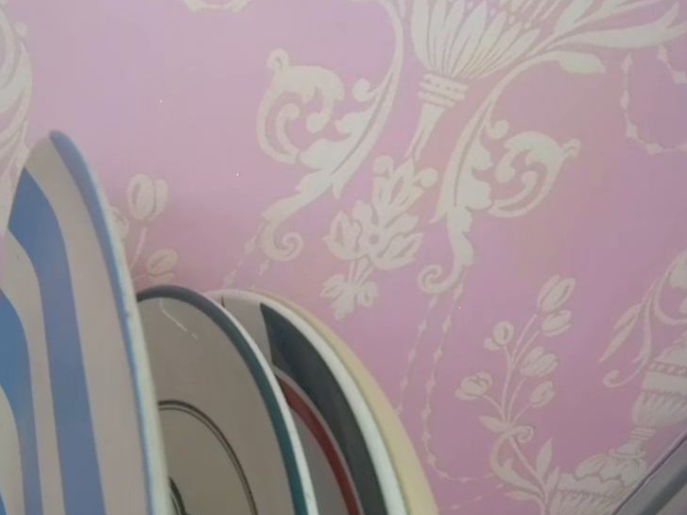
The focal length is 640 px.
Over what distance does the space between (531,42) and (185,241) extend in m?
0.192

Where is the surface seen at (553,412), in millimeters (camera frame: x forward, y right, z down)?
(500, 140, 105)

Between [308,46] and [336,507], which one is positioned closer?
[336,507]

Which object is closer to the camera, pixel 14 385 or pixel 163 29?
pixel 14 385

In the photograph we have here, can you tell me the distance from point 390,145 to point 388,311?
10.0cm

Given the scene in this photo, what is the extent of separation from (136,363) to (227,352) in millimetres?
69

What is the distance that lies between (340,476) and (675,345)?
1.342ft

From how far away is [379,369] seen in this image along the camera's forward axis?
1.406ft

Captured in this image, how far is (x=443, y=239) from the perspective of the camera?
1.298ft

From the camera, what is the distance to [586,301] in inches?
17.89

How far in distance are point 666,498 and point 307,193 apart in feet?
1.282

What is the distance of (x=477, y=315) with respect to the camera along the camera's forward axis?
43.3 cm

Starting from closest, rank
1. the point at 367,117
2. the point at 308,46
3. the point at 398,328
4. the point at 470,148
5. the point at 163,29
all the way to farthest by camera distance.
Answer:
the point at 163,29 → the point at 308,46 → the point at 367,117 → the point at 470,148 → the point at 398,328

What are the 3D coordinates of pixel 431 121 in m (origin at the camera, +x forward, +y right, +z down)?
(0.356, 0.040, -0.063)

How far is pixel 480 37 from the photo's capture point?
344 millimetres

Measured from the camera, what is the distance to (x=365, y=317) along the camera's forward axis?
405mm

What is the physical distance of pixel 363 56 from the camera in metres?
0.327

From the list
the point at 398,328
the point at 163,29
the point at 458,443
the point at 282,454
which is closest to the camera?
the point at 282,454

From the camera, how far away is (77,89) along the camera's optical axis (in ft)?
0.933

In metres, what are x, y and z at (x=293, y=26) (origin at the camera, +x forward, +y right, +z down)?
(0.308, -0.026, -0.099)

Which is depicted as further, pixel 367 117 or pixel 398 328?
pixel 398 328

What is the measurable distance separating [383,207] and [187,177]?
0.110 metres

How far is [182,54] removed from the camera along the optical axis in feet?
0.969
